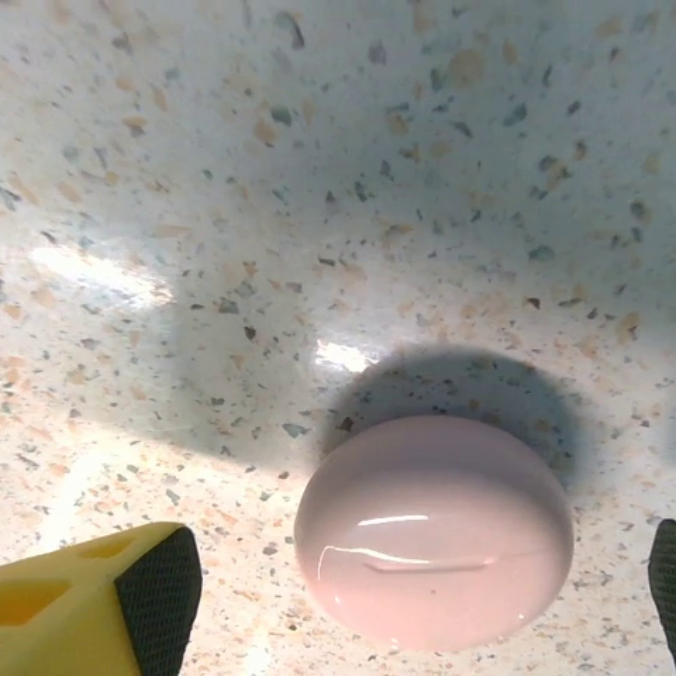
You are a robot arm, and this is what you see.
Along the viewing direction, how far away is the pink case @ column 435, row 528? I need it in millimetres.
The pink case @ column 435, row 528 sits about 87mm away.
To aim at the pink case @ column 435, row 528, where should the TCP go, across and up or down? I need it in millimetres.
Move 2mm right and 8mm up.
